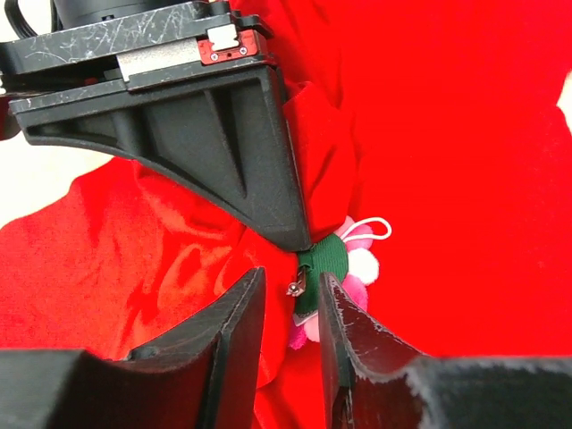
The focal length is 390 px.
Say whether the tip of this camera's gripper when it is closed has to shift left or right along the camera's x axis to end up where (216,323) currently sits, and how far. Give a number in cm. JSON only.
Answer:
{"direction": "left", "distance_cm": 1.9}

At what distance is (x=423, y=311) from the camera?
177mm

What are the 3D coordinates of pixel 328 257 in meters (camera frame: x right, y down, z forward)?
(0.021, 0.021, 0.186)

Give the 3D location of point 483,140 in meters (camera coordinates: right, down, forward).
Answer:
(0.097, -0.036, 0.184)

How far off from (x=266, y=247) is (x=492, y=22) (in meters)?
0.164

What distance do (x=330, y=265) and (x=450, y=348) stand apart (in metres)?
0.066

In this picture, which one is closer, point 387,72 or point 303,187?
point 303,187

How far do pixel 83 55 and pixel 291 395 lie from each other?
0.552 feet

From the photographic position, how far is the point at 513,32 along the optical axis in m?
0.188

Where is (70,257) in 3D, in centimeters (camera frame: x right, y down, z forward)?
(-13.8, 2.8, 25.5)

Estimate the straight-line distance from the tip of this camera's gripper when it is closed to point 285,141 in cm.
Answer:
5.4

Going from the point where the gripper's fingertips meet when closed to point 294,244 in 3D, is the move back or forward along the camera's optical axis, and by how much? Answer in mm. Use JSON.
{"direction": "forward", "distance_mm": 26}

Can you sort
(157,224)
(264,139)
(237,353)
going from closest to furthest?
(237,353)
(264,139)
(157,224)

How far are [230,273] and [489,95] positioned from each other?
0.155 meters

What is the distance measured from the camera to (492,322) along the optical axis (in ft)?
0.547

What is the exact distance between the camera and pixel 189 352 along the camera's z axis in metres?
0.074

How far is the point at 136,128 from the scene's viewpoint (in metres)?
0.158

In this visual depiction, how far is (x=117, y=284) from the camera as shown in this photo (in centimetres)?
23.7

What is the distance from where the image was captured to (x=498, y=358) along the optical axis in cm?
3.3

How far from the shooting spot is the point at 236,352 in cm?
9.2

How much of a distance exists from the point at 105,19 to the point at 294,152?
85 millimetres

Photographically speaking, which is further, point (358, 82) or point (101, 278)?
point (101, 278)

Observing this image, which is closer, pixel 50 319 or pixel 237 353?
pixel 237 353

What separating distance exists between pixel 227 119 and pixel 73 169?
17.4cm

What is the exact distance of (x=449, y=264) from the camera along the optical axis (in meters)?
0.178

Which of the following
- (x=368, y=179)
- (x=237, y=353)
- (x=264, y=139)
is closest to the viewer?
(x=237, y=353)

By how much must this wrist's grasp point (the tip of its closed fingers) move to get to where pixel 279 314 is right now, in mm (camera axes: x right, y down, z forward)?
(-5, 20, 25)
